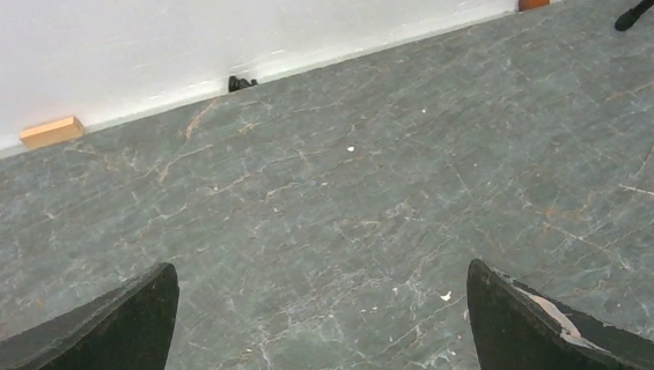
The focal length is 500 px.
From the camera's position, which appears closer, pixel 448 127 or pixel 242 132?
pixel 448 127

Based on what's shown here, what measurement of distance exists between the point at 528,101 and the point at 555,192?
12.9 centimetres

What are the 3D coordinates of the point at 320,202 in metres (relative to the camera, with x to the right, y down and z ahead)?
(-0.007, 0.019, 0.529)

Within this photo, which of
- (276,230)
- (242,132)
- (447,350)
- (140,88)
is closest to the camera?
(447,350)

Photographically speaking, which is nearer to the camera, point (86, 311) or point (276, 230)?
point (86, 311)

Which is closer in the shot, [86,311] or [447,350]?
[86,311]

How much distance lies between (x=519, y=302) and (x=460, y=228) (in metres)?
0.39

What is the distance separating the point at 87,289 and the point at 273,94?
12.40 inches

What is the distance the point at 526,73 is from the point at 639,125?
0.445 feet

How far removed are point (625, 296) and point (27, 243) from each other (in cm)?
60.9

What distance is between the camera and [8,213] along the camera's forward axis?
1.934 ft

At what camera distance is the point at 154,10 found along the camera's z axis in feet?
1.93

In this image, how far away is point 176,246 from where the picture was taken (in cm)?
52.3

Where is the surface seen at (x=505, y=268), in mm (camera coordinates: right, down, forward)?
(163, 77, 453)

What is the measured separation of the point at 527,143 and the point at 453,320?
218mm

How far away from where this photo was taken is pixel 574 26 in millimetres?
633

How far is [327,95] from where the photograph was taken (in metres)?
0.62

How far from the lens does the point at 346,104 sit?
610 millimetres

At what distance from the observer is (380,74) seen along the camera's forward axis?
63.3 centimetres

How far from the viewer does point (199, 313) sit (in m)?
0.47

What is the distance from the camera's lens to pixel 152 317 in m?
0.12

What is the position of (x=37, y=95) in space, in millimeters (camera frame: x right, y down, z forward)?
(-366, -113, 635)

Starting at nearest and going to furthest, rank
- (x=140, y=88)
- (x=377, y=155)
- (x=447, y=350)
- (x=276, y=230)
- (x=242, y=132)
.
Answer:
(x=447, y=350) → (x=276, y=230) → (x=377, y=155) → (x=242, y=132) → (x=140, y=88)
